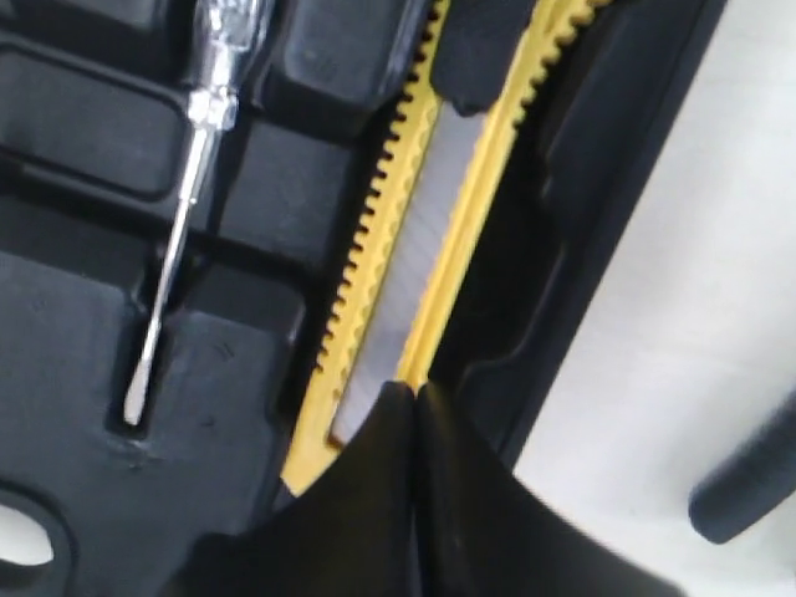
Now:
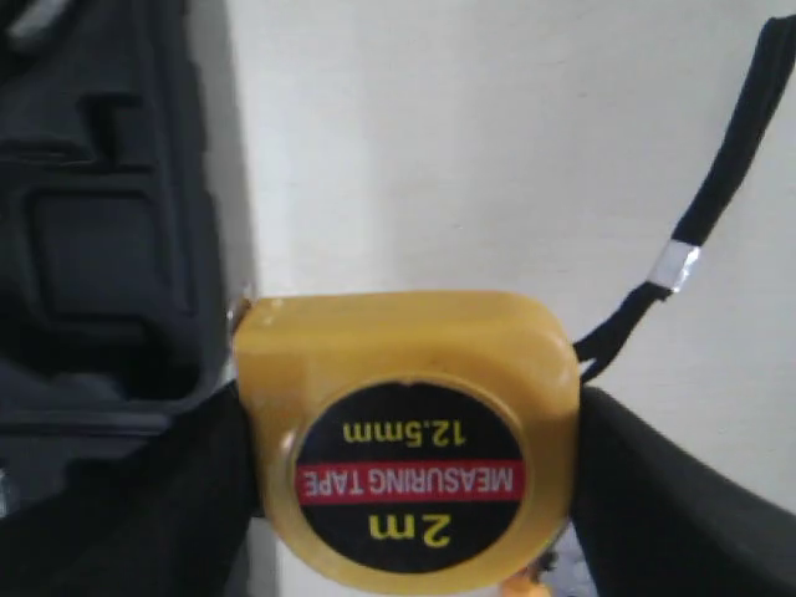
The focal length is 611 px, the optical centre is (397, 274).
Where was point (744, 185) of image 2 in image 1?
out of view
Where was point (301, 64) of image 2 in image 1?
out of view
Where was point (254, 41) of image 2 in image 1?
out of view
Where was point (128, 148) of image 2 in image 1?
out of view
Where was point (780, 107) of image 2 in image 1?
out of view
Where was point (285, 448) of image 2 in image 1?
out of view
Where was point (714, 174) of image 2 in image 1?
out of view
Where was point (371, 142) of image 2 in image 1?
out of view
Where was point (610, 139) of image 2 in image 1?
out of view
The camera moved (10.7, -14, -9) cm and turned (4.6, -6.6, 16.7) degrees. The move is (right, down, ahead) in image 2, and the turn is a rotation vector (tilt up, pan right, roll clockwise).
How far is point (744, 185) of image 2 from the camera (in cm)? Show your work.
Match in image 1: out of view, so can't triangulate
Depth ~ 18.4 cm
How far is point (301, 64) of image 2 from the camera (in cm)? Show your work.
Match in image 1: out of view, so can't triangulate
Depth ~ 18.0 cm
